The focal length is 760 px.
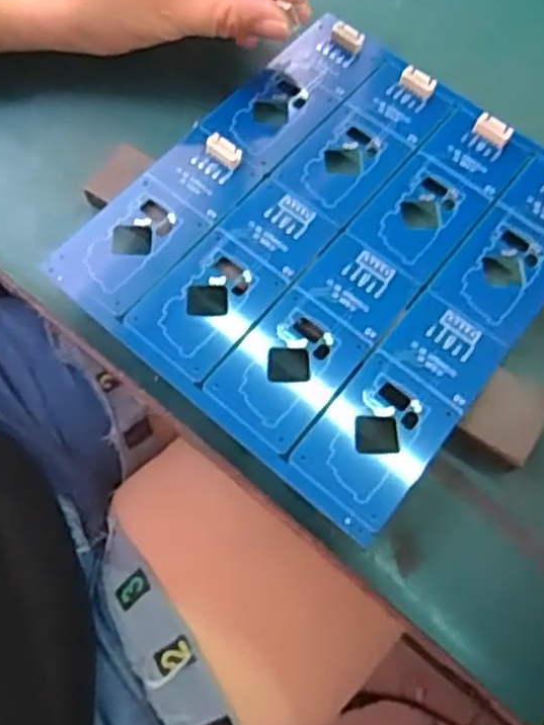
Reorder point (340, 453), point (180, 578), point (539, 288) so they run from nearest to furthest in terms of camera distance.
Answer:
point (340, 453)
point (539, 288)
point (180, 578)

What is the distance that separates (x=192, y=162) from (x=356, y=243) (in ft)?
0.256

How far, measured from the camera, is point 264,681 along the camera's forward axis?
384mm

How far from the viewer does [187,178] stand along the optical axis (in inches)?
12.43

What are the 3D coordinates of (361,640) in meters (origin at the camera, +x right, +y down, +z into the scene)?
(0.044, 0.137, 0.407)

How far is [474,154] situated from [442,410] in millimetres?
122

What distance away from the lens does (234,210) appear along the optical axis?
311mm

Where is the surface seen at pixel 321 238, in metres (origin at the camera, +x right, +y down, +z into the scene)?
(0.020, -0.052, 0.310)

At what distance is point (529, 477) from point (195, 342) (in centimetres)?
13.8

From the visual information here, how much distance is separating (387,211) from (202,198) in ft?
0.258

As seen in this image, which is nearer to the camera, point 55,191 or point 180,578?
point 55,191

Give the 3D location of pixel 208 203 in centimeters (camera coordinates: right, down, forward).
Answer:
(-2.7, -6.8, 31.2)

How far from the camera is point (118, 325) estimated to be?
28.9 cm

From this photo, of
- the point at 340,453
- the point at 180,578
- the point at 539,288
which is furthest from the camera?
the point at 180,578

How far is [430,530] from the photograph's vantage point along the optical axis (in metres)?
0.297

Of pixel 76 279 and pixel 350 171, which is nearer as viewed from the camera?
pixel 76 279

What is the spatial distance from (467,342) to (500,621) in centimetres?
9.9

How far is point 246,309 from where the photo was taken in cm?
29.6

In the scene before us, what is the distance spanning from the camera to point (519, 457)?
0.944ft

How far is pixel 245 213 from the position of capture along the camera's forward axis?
31.2 cm

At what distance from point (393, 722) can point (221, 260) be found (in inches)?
37.30

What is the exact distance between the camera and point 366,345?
0.961ft

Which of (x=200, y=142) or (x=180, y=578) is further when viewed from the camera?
(x=180, y=578)
